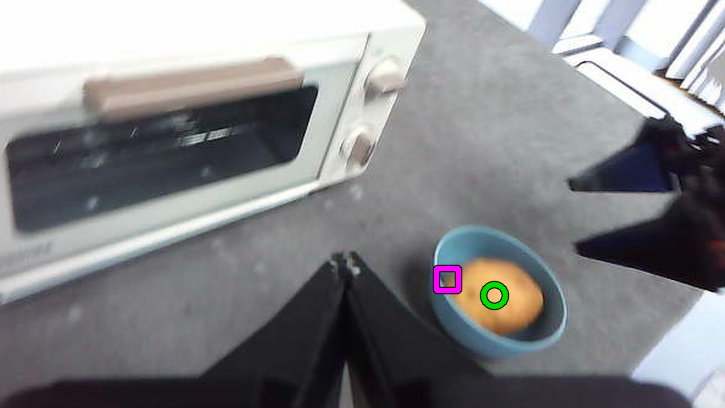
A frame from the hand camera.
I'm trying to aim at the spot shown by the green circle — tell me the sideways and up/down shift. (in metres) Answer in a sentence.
In the wrist camera view, aligning the jaws with the spot shown by the green circle takes a move of 0.126 metres right and 0.203 metres down.
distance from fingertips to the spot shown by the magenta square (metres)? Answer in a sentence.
The Euclidean distance from the gripper fingertips to the spot shown by the magenta square is 0.393 metres.
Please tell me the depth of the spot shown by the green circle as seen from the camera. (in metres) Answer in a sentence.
The spot shown by the green circle lies at roughly 0.472 metres from the camera.
